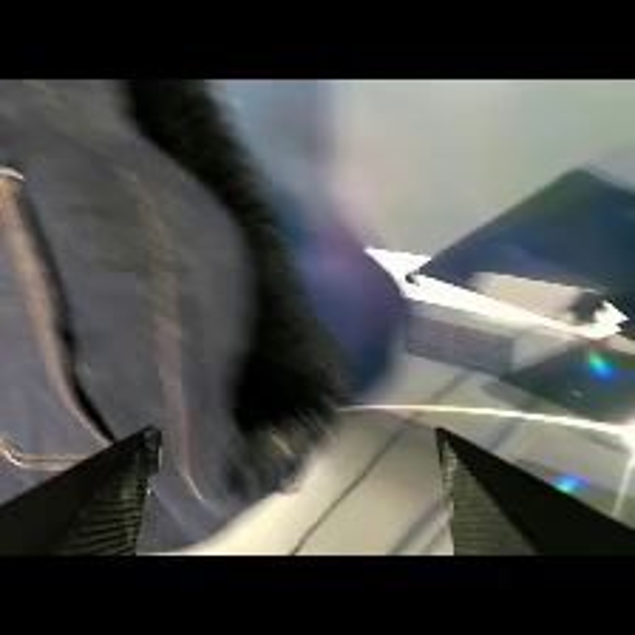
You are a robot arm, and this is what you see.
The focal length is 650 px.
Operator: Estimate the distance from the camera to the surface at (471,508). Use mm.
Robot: 142
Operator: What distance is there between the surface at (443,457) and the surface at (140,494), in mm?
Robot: 74
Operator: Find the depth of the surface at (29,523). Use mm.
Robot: 112
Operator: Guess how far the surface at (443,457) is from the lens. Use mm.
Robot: 159
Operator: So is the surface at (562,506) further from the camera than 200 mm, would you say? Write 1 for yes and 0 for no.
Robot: 0
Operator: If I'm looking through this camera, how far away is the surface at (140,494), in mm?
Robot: 157
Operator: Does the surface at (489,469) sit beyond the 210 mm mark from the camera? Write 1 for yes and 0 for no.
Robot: 0
